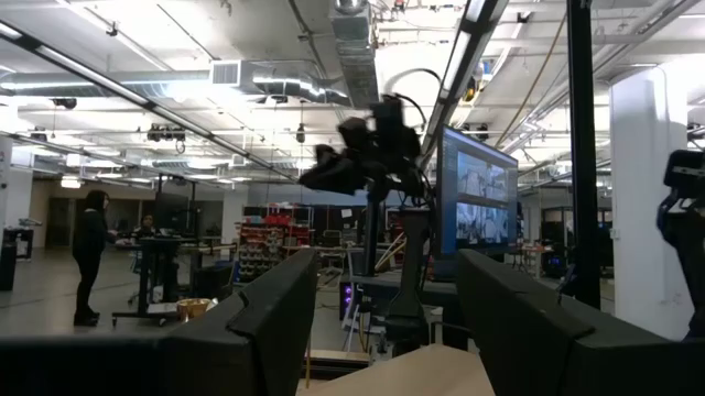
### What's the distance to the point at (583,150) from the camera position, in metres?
In camera coordinates, the point at (583,150) has a depth of 0.70 meters.

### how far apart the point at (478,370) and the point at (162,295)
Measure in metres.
The Euclidean distance from the point at (478,370) to the point at (162,295) measures 3.77 meters.

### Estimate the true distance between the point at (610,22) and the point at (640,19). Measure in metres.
The direct distance between the point at (610,22) and the point at (640,19) works out to 0.16 meters.

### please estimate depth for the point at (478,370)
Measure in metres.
Relative to the camera, the point at (478,370) sits at a depth of 0.43 meters.

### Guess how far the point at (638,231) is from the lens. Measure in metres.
The point at (638,231) appears at a camera distance of 2.84 meters.

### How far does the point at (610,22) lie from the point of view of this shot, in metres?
In camera coordinates, the point at (610,22) has a depth of 2.48 meters.

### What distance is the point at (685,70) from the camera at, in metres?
From the viewpoint of this photo, the point at (685,70) is 2.86 meters away.

